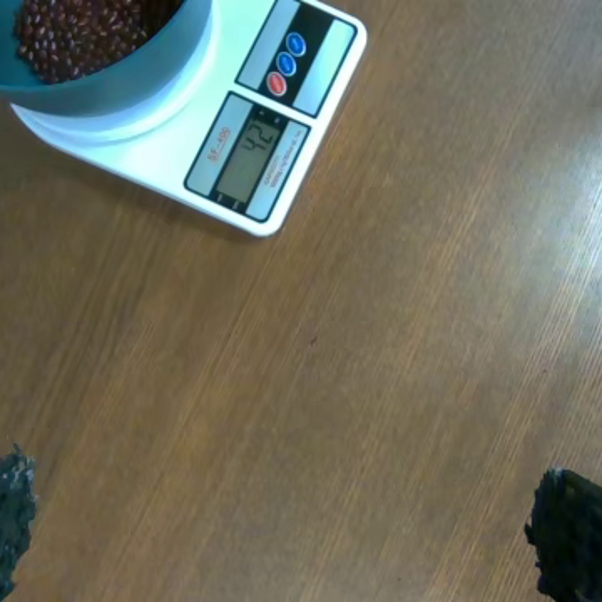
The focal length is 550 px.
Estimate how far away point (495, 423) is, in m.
0.312
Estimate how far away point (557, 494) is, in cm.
9.3
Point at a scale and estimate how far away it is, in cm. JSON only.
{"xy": [214, 142], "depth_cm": 33.0}
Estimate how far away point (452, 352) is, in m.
0.321
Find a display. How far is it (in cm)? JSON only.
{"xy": [260, 139], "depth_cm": 33.1}
